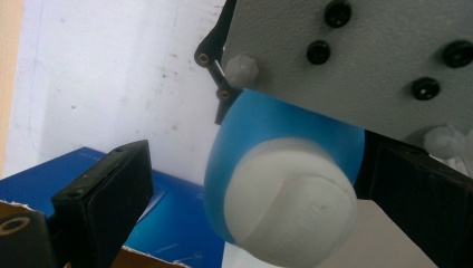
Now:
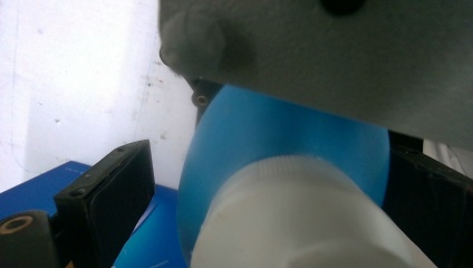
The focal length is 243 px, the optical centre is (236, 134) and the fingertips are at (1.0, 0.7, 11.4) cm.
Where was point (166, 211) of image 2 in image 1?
[175, 199]
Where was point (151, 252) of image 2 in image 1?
[161, 235]
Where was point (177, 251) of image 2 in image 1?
[188, 233]
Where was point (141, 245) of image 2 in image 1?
[151, 228]
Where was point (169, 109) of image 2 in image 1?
[182, 101]
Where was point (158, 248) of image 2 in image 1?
[168, 232]
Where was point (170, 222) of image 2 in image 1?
[178, 210]
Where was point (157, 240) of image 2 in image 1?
[167, 225]
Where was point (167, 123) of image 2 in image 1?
[180, 114]
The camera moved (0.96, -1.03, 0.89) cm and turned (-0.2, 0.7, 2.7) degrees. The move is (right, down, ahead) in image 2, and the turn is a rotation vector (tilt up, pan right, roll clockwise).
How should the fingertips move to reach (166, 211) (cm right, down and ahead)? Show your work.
In image 1: (175, 199)
Lens distortion: small
Without the rotation = (175, 199) rotated by (0.2, -0.7, -2.7) degrees = (175, 201)
Parallax in y = 201 - 211 = -10 px
Pixels from centre = 201 - 134 = 67 px
Depth = (focal length * move down - pixels from centre * move ahead) / parallax = (243 * (-1.03) - 67 * 0.89) / (-10) = (-250.29 - 59.63) / (-10) = -309.92 / (-10) = 31.0 cm
Right of the camera = (x - centre x) * depth / focal length = (166 - 236) * 31.0 / 243 = -8.9 cm
Down from the camera = (y - centre y) * depth / focal length = (211 - 134) * 31.0 / 243 = 9.8 cm
Offset = (right, down, depth) - fingertips = (-8.9, 9.8, 31.0) - (1.0, 0.7, 11.4) = (-9.9, 9.1, 19.6) cm
Would the fingertips close on that exact spot? no
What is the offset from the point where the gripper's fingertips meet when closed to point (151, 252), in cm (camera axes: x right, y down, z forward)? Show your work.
In image 1: (161, 235)
Lens distortion: small
Without the rotation = (161, 235) rotated by (0.2, -0.7, -2.7) degrees = (163, 238)
Parallax in y = 238 - 252 = -14 px
Pixels from centre = 238 - 134 = 104 px
Depth = (focal length * move down - pixels from centre * move ahead) / parallax = (243 * (-1.03) - 104 * 0.89) / (-14) = (-250.29 - 92.56) / (-14) = -342.85 / (-14) = 24.5 cm
Right of the camera ≈ -8.7 cm
Down from the camera ≈ 12.1 cm
Offset = (right, down, depth) - fingertips = (-8.7, 12.1, 24.5) - (1.0, 0.7, 11.4) = (-9.7, 11.4, 13.1) cm
Would the fingertips close on that exact spot? no
